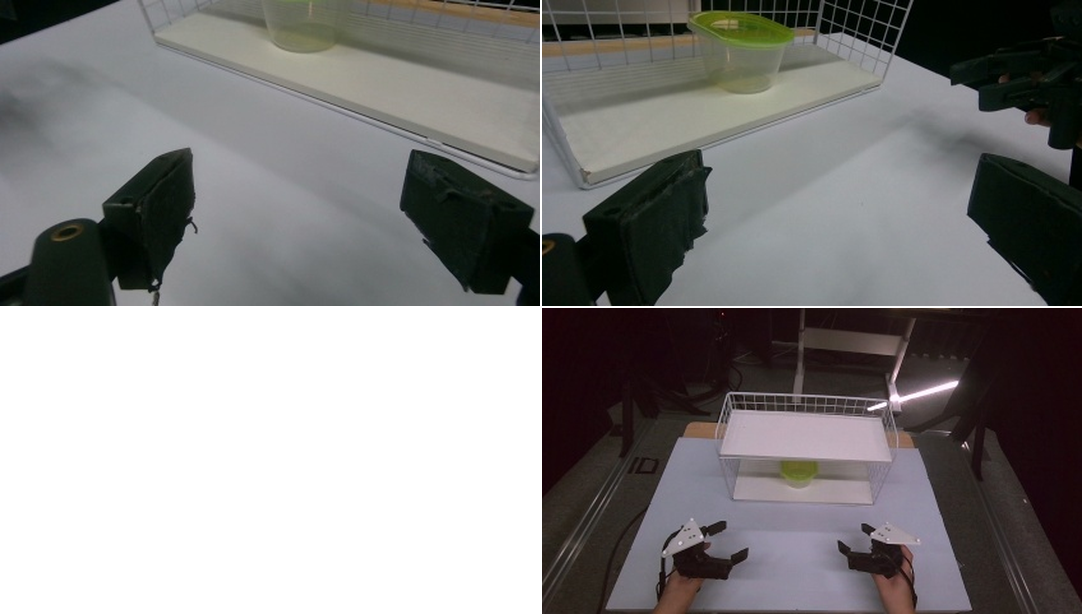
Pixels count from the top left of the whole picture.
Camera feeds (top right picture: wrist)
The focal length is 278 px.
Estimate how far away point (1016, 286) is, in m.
0.197
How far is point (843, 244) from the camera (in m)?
0.196
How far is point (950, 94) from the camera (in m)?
0.485
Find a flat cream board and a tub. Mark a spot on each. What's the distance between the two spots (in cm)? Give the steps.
Flat cream board: pixel (700, 121), depth ≈ 25.0 cm
Tub: pixel (741, 52), depth ≈ 27.1 cm
Gap in the image plane ≈ 7.7 cm
Depth gap = 27.1 − 25.0 = 2.1 cm
Total distance = √(gap in the image plane² + depth gap²) = √(7.7² + 2.1²) = 8.0 cm
